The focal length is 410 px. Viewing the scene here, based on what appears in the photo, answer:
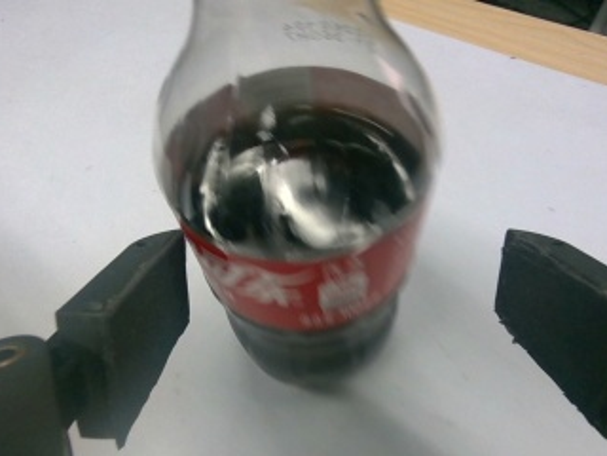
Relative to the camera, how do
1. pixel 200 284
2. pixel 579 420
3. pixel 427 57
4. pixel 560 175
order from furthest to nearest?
pixel 427 57 > pixel 560 175 > pixel 200 284 > pixel 579 420

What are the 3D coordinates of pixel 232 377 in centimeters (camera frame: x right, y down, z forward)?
(-2.8, 5.9, 16.3)

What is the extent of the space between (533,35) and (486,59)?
0.06 metres

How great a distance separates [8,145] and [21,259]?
0.10 meters

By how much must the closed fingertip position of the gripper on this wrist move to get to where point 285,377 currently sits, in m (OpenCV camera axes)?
(-0.016, 0.049, 0.042)

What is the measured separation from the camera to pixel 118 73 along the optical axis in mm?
300

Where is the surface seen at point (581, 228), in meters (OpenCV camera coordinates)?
(0.132, 0.000, 0.194)

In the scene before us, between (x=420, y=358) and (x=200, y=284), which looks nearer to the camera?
(x=420, y=358)

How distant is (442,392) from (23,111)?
1.012ft

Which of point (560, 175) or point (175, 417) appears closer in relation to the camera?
point (175, 417)

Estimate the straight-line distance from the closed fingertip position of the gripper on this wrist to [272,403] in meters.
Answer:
0.08

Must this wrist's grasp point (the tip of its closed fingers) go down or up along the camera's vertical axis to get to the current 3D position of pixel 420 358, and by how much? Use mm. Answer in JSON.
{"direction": "down", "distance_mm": 45}

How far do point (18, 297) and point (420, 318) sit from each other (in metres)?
0.18

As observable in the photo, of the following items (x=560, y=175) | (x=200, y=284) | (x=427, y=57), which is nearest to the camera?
(x=200, y=284)

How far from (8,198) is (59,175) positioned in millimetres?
29

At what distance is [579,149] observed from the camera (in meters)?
0.22

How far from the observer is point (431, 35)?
0.30 m

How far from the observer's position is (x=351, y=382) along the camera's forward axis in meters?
0.16

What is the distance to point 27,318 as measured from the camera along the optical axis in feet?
0.60

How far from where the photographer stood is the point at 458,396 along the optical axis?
0.15 meters

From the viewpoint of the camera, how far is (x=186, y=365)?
167 millimetres

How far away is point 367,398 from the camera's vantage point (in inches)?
6.09

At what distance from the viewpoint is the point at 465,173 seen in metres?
0.22

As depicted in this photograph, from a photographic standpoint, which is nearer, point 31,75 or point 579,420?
point 579,420

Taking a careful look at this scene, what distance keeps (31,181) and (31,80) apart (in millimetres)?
112

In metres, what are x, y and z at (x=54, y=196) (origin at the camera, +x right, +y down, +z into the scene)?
(-0.139, -0.017, 0.229)

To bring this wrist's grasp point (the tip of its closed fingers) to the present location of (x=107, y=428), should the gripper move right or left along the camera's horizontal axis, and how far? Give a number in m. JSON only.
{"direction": "left", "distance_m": 0.040}
